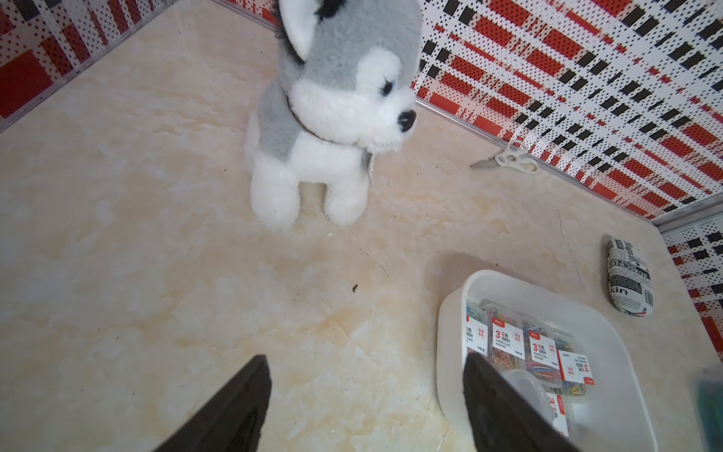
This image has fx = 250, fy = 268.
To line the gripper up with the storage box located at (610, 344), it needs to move 31.5 cm right.
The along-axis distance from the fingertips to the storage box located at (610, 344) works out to 16.2 cm.
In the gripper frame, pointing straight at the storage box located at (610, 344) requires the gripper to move down.
